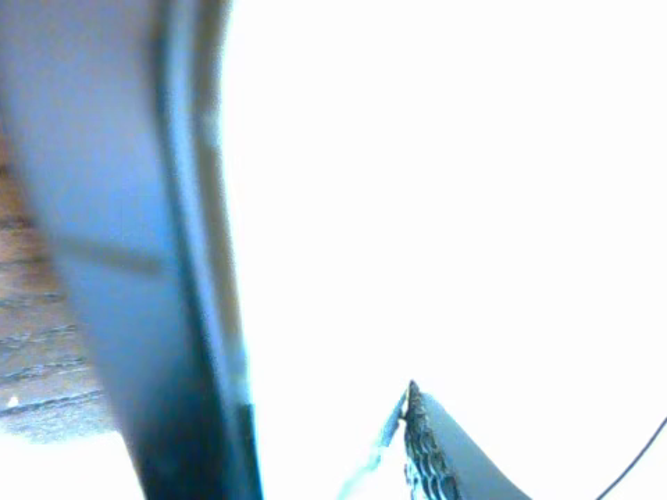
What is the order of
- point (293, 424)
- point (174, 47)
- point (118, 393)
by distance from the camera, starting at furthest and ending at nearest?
point (293, 424) > point (118, 393) > point (174, 47)

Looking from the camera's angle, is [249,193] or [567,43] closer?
[249,193]

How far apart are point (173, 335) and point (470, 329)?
0.09m

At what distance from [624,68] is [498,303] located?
0.240ft

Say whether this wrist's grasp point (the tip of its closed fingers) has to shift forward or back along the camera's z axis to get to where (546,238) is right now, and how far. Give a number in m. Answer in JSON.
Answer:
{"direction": "forward", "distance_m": 0.040}

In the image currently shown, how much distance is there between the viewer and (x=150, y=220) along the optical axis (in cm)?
6.6

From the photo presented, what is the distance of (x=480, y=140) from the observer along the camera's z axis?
0.322ft

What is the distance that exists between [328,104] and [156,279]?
3.9 cm

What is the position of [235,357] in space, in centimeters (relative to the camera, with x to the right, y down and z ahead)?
(-1.9, 2.1, 8.8)

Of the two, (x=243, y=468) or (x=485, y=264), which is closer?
(x=243, y=468)

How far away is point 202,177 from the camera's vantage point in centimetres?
6.8

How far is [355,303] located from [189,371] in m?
0.04

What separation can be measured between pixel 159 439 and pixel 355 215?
2.22 inches

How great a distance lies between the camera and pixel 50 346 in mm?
71

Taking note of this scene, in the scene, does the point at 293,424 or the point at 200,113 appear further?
the point at 293,424

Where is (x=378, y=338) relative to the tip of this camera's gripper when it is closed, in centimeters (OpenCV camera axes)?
(0.7, -1.2, 1.6)

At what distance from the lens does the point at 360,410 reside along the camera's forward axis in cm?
11.9

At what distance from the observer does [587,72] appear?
0.11 meters

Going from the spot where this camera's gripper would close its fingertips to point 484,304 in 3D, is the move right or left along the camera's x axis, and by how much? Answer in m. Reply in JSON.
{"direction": "right", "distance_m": 0.041}

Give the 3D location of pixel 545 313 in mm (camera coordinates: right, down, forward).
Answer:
(76, 23, 159)

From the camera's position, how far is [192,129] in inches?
2.53

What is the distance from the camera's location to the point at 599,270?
0.17 metres

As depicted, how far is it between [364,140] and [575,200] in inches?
3.38

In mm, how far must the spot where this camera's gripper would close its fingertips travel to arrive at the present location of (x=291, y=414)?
18

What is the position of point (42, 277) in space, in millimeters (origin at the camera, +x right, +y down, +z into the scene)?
(-41, 4, 65)

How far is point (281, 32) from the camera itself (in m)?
0.06

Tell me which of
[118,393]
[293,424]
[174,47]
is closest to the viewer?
[174,47]
